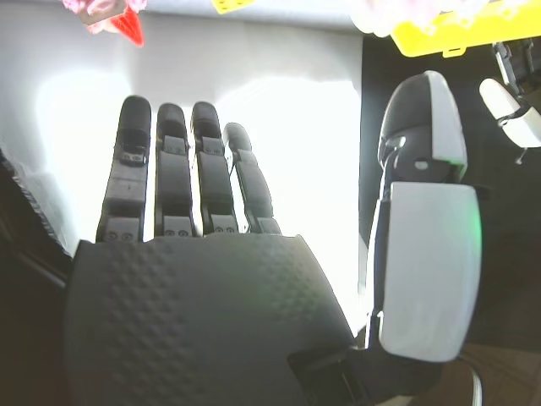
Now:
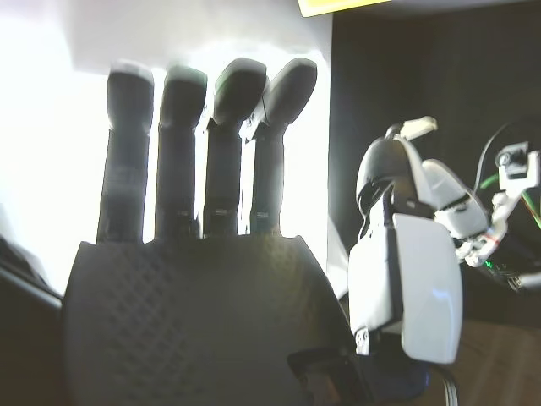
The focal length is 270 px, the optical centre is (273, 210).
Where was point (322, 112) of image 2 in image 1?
[354, 138]
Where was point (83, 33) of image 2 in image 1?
[144, 78]
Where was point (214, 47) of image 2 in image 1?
[254, 84]
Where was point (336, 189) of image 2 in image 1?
[368, 211]
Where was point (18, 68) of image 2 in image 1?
[91, 110]
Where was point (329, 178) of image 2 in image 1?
[361, 200]
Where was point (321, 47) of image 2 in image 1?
[352, 77]
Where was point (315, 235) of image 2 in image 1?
[347, 257]
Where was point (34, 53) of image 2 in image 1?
[105, 97]
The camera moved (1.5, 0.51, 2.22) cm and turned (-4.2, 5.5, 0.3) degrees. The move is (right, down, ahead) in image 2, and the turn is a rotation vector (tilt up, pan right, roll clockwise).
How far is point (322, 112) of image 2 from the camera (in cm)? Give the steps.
In image 1: (354, 138)
Lens distortion: small
With the camera's turn undone = (354, 138) rotated by (4.2, -5.5, -0.3) degrees = (327, 118)
Parallax in y = 118 - 112 = 6 px, too small to triangulate
Estimated depth: about 53.3 cm
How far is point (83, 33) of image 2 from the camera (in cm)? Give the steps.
In image 1: (144, 78)
Lens distortion: too large to triangulate
Estimated depth: about 29.5 cm
